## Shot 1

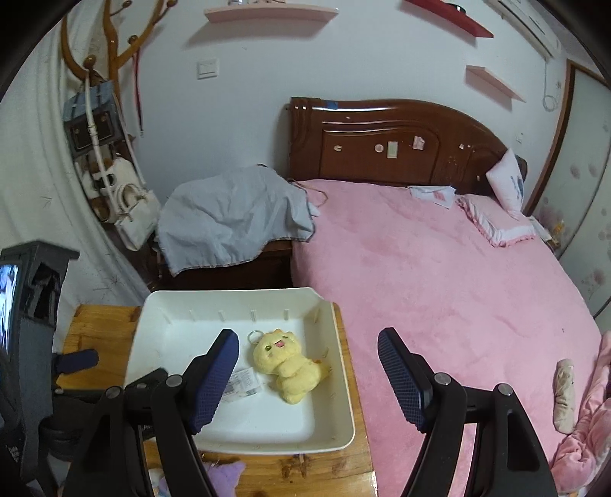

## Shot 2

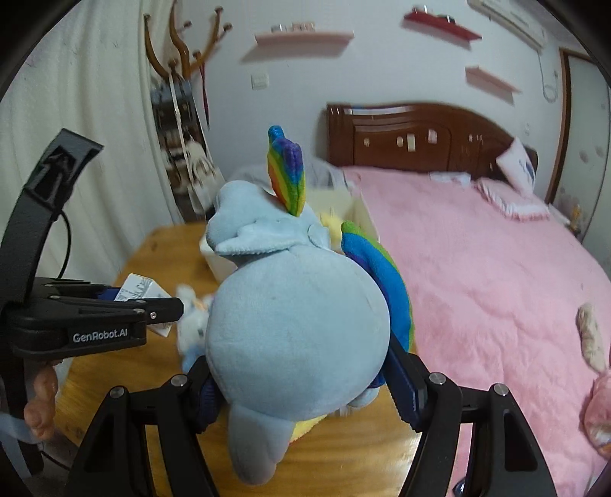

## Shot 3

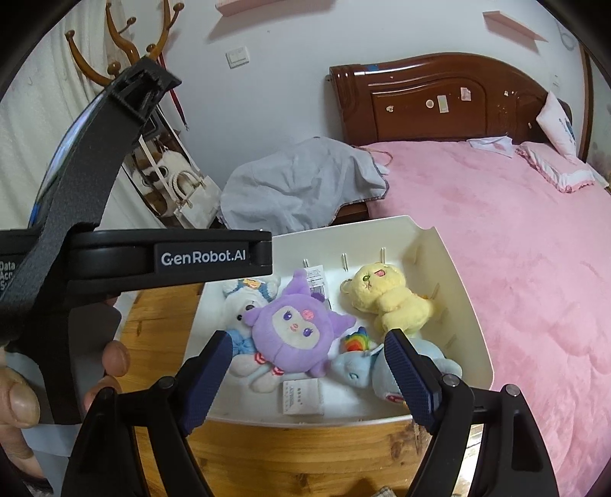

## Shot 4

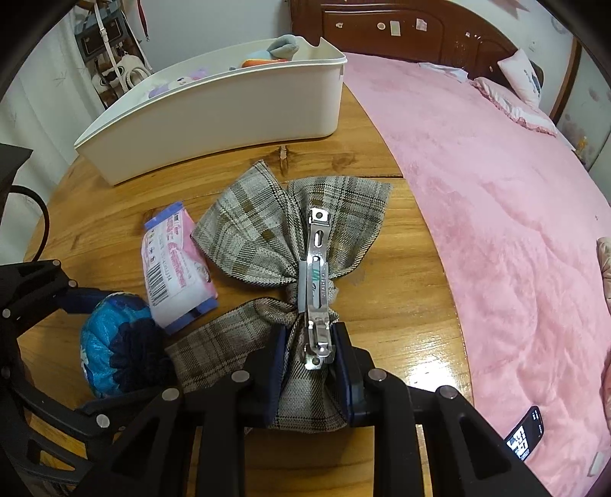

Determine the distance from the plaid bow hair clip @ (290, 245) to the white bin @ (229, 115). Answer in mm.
147
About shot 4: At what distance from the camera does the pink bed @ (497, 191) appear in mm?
344
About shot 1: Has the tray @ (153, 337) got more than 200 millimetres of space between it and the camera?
yes
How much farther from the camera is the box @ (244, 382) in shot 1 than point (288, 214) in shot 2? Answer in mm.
205
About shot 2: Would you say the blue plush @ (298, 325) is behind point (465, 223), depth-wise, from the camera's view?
no
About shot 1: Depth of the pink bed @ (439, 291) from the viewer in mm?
650
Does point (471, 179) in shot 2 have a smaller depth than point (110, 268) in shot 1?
no
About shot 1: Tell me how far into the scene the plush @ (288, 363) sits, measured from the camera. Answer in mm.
312
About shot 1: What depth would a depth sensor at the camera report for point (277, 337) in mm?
341
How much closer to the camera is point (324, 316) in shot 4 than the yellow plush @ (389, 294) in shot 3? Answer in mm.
154
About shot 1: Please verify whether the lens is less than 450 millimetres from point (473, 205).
no
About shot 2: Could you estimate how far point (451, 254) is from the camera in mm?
657
